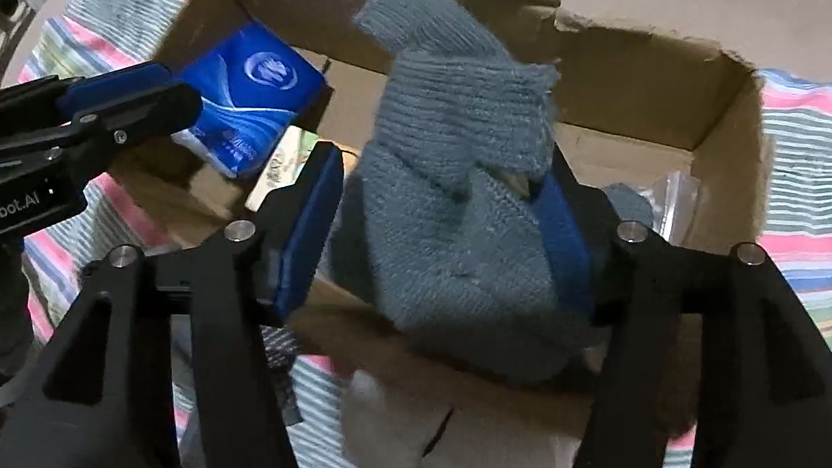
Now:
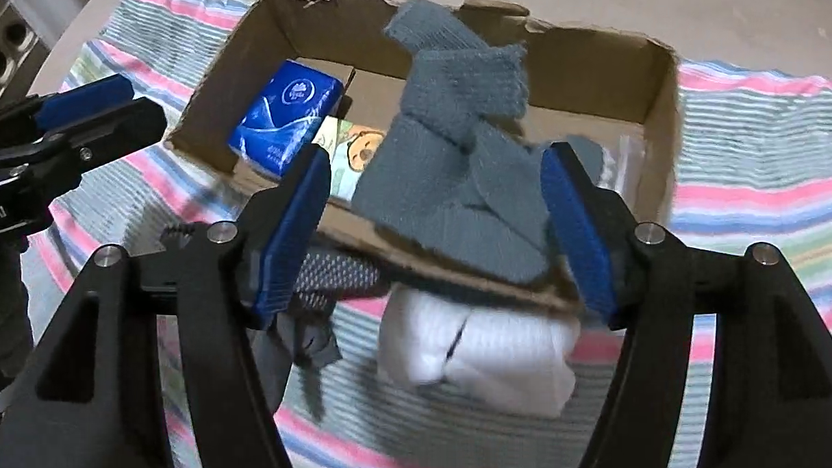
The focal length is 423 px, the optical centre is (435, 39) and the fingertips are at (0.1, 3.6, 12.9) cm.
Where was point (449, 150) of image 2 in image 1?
[437, 196]
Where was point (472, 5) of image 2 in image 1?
out of view
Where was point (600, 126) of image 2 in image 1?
[642, 153]
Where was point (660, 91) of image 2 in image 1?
[725, 116]
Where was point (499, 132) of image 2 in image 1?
[504, 190]
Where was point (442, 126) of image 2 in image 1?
[427, 166]
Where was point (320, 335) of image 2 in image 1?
[282, 393]
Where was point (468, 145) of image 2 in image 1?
[462, 192]
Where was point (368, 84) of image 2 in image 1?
[350, 78]
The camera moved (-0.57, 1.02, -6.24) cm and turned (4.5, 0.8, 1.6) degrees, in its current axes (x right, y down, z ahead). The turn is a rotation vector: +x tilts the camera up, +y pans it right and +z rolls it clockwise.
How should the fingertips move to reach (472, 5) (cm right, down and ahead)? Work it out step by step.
In image 1: out of view, so can't triangulate
Depth ≈ 21.3 cm
Right of the camera = (x - centre x) * depth / focal length = (472 - 435) * 21.3 / 423 = 1.9 cm
Down from the camera = (y - centre y) * depth / focal length = (5 - 39) * 21.3 / 423 = -1.7 cm
From the fingertips = (right, down, depth) - fingertips = (1.9, -1.7, 21.3) - (0.1, 3.6, 12.9) = (1.8, -5.3, 8.4) cm
Between the fingers? no
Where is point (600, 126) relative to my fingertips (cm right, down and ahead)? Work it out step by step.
In image 1: (642, 153)
Lens distortion: large, but it mostly cancels out here
With the camera's turn undone = (642, 153) rotated by (-4.5, -0.8, -1.6) degrees = (643, 183)
Shift in y = 183 - 126 = 57 px
Pixels from centre = 183 - 39 = 144 px
Depth = (focal length * move down - pixels from centre * move ahead) / shift = (423 * 1.02 - 144 * (-6.24)) / 57 = (431.46 - (-898.56)) / 57 = 1330.02 / 57 = 23.3 cm
Right of the camera ≈ 9.8 cm
Down from the camera ≈ 5.2 cm
From the fingertips = (right, down, depth) - fingertips = (9.8, 5.2, 23.3) - (0.1, 3.6, 12.9) = (9.7, 1.6, 10.4) cm
Between the fingers? no
